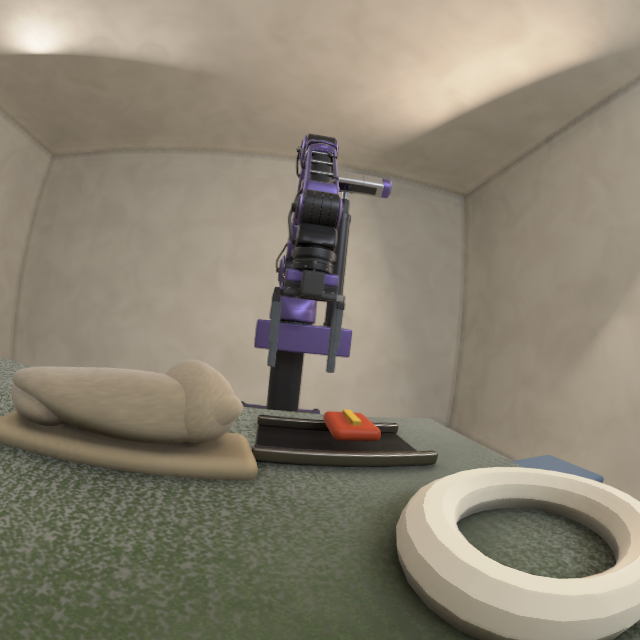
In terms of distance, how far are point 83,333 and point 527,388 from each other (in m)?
4.115

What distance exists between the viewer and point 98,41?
1.195 m

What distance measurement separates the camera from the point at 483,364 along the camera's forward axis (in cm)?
273.4

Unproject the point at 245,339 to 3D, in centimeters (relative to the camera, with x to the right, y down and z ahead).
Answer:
(-69.0, 18.1, 289.4)

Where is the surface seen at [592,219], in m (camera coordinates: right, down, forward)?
(1.849, -0.682, 1.526)

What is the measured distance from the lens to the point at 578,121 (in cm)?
149.8

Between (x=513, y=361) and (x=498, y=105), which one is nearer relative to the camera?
(x=498, y=105)

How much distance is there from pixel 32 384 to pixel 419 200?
355.9 cm

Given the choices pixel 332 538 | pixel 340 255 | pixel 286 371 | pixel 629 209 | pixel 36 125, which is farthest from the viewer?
pixel 36 125

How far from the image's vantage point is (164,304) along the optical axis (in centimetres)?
279.3

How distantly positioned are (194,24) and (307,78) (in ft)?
2.945

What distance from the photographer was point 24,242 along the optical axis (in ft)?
8.192

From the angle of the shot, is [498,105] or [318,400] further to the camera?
[318,400]

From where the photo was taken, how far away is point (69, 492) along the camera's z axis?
0.539 feet

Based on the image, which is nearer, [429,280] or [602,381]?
[602,381]

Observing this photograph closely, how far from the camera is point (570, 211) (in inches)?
68.15

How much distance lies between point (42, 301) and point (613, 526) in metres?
4.108

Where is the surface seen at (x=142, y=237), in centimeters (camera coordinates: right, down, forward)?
(-177.6, -82.6, 277.6)

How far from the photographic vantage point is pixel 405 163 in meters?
2.851

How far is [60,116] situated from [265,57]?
2.206 meters

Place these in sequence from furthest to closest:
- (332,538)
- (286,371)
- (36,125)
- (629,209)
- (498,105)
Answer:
(36,125), (498,105), (629,209), (286,371), (332,538)

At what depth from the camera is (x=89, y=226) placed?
2685 millimetres

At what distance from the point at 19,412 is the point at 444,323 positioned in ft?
11.110
